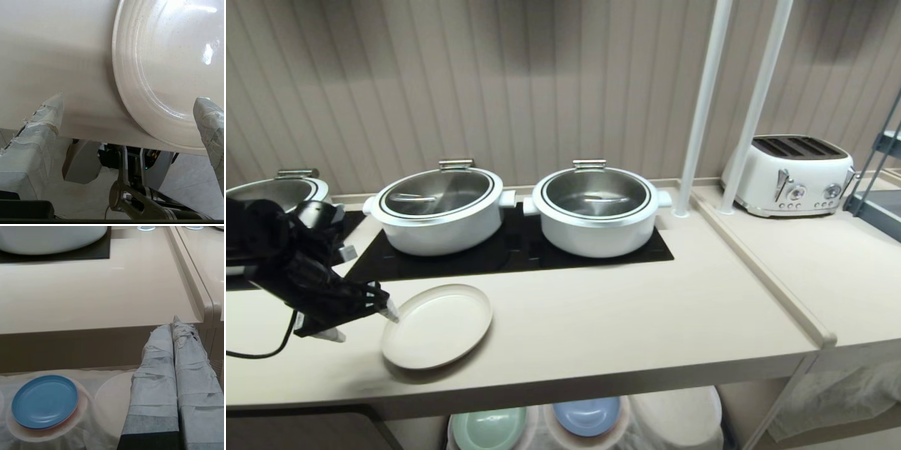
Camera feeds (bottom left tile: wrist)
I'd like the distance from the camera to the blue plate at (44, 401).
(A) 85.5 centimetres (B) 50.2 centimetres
A
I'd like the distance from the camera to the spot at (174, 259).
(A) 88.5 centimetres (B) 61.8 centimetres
B
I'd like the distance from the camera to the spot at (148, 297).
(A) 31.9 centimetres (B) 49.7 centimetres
B
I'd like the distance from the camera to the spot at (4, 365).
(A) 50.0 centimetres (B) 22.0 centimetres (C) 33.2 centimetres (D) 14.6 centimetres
A
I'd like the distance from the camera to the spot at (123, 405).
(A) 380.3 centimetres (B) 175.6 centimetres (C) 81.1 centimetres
C
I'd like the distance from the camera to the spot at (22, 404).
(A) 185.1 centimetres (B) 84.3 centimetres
B
